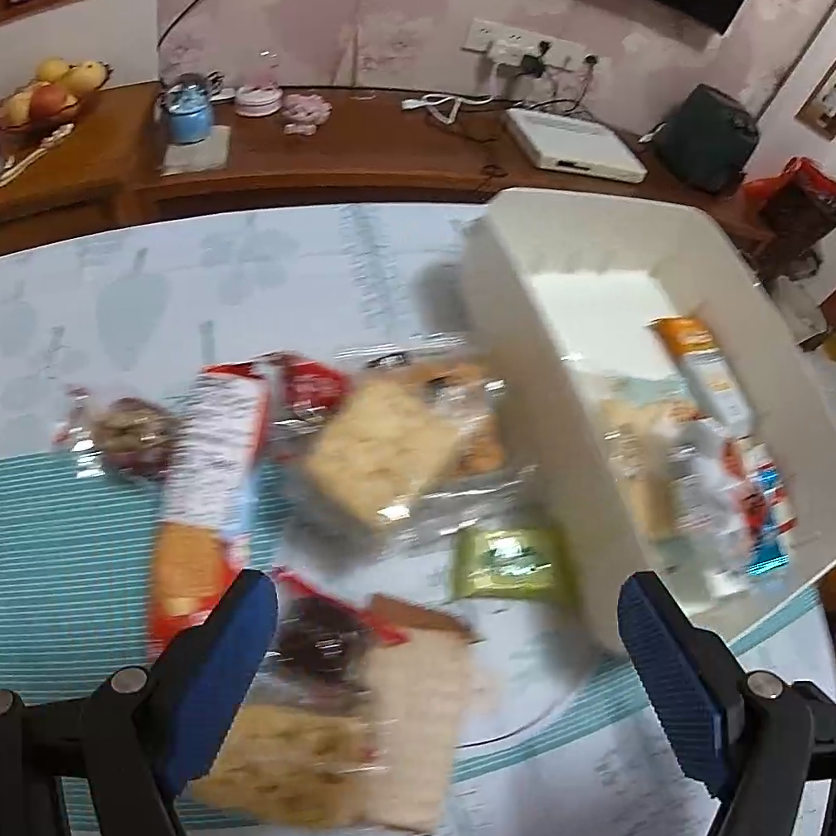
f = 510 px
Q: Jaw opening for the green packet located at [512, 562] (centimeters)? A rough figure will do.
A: 4 cm
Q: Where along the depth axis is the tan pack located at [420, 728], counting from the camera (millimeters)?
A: 233 mm
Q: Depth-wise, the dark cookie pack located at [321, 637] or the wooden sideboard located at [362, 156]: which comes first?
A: the dark cookie pack
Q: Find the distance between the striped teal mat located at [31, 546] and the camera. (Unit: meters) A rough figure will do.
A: 0.23 m
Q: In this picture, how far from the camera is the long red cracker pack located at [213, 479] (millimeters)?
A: 221 mm
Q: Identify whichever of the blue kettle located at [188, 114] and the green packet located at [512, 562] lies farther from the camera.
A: the blue kettle
